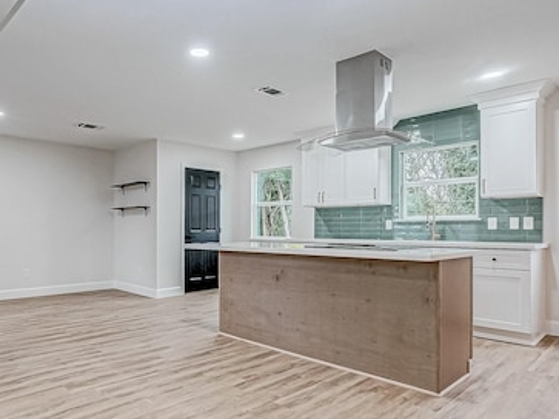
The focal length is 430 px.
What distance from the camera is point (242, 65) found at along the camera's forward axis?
3.77m

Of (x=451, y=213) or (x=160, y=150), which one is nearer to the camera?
(x=451, y=213)

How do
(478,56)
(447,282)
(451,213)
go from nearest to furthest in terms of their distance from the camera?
(447,282), (478,56), (451,213)

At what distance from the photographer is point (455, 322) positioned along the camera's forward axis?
3.33 metres

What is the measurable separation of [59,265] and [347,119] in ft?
18.0

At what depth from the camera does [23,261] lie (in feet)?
21.0

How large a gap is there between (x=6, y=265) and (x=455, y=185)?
21.1 feet

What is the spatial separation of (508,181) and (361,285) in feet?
7.90

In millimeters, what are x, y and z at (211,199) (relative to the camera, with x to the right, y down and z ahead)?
(-1256, -180, 7679)

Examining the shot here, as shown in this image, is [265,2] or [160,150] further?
[160,150]

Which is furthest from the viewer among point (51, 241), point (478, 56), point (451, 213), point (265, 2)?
point (51, 241)

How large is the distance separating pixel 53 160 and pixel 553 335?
7120mm

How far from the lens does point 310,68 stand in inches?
155

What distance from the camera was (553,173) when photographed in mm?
4869

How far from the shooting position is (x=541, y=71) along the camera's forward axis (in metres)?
4.35

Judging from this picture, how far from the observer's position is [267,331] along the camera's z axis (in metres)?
4.07

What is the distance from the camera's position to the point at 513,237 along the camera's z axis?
16.7 feet

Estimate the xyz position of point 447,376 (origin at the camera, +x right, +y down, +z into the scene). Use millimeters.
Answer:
(1121, 1149, 3196)

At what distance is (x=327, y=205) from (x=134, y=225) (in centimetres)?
326

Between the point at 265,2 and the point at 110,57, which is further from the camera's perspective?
the point at 110,57

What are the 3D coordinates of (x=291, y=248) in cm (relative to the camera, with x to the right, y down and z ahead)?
(8, 36, 400)

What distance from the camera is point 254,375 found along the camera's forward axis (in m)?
3.31

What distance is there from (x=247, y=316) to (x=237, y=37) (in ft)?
8.36
